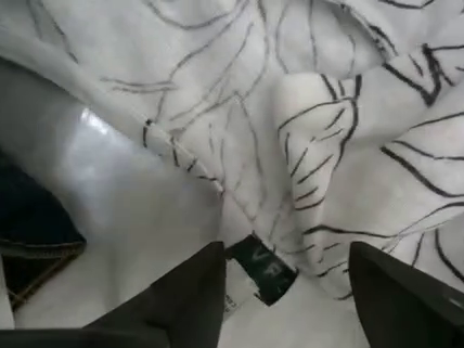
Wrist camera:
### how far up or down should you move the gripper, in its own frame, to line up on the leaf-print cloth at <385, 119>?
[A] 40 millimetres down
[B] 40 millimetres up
[B]

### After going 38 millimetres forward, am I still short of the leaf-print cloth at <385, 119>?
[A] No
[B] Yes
[A]

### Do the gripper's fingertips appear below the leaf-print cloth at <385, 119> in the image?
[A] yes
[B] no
[A]

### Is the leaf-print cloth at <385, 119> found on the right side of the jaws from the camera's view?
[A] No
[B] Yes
[B]

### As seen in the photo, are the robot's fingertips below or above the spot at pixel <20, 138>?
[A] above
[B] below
[B]

